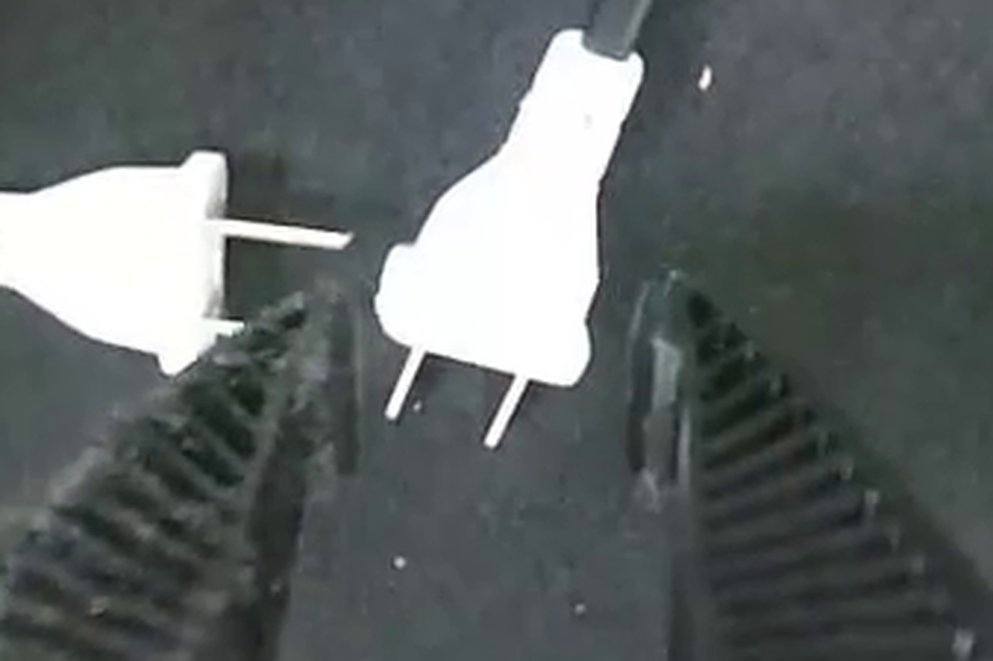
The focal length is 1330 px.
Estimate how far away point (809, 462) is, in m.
0.104
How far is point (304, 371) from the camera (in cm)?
11.6
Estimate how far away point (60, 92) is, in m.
0.150
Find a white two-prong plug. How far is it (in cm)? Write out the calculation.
Pixel: (495, 283)
Edge pixels: (427, 218), (598, 250)
Span in the image = sqrt((598 - 427)**2 + (250 - 218)**2) = 174 px
Real span ~ 1.9 cm
Distance = focal length * real span / span in the image = 1330 * 1.9 / 174 = 14.5 cm
